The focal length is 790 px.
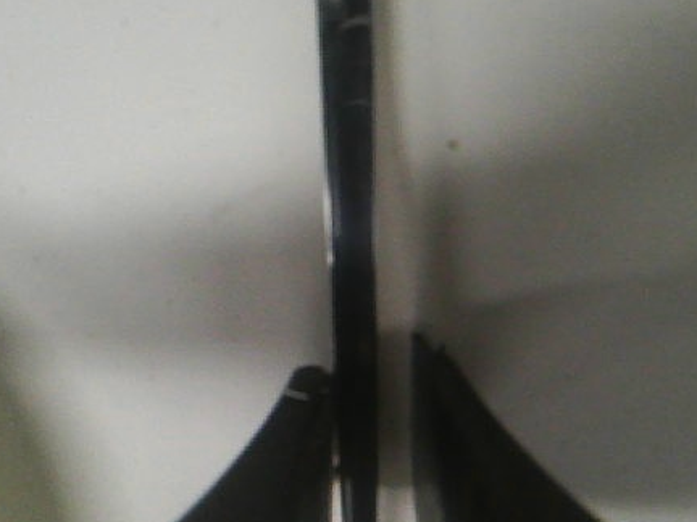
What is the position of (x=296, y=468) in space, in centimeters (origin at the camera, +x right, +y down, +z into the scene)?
(-0.6, 2.2, 8.7)

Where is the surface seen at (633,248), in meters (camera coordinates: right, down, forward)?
(0.041, -0.002, 0.115)

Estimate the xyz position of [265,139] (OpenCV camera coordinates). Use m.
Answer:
(-0.012, -0.018, 0.118)

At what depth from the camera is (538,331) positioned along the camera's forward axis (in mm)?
121

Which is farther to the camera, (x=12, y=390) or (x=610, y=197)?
(x=12, y=390)

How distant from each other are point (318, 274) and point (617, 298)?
45 mm

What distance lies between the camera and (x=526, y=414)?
0.126m

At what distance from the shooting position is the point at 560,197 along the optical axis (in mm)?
114

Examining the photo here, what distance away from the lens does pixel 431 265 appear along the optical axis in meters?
0.121

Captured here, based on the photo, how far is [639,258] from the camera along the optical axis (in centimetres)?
11.5

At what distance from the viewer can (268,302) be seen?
127mm

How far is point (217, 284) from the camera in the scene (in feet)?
0.416

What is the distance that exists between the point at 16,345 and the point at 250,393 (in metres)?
0.039

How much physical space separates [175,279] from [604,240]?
6.6 centimetres

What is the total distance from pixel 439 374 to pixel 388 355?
1.6 cm

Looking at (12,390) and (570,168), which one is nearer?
(570,168)

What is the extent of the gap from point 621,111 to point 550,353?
0.038 meters

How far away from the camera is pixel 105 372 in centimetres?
13.4

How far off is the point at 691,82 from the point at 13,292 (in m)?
0.108

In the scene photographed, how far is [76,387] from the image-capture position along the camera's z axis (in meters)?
0.135
